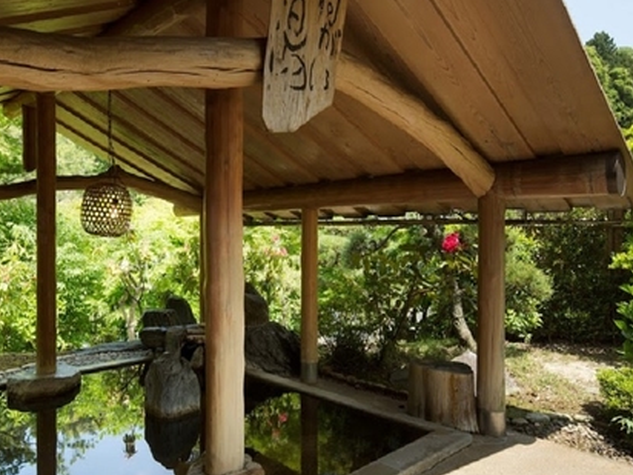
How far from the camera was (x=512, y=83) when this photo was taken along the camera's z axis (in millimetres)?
3512

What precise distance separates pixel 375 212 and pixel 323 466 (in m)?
3.77

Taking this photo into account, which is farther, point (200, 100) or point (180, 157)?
point (180, 157)

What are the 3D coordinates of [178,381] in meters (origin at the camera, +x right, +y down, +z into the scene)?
(-1.55, 1.62, 5.21)

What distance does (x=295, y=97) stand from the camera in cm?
261

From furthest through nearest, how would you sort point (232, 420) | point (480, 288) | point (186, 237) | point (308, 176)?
point (186, 237) > point (308, 176) > point (480, 288) > point (232, 420)

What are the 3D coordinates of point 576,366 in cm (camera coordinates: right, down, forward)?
(352, 180, 695)

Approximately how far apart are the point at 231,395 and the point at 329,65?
2.01 m

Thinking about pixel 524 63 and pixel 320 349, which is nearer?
pixel 524 63

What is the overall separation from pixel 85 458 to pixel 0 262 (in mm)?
6109

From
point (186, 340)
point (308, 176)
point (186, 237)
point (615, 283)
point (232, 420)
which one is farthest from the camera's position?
point (186, 237)

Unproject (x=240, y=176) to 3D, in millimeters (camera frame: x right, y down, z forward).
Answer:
(-490, -376, 3084)

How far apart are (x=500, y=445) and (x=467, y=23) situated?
3.28m

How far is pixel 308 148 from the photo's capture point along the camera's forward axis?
5.11m

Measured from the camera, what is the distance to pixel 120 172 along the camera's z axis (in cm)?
510

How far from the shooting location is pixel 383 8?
3167mm

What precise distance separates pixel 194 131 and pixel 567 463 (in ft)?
15.6

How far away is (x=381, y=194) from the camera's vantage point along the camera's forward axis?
5.06 metres

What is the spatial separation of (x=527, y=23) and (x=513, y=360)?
5.26 m

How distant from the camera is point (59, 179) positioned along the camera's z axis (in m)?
5.66

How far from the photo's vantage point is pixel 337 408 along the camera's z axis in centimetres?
525

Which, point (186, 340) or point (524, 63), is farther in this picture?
point (186, 340)

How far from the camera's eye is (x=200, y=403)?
5256 mm
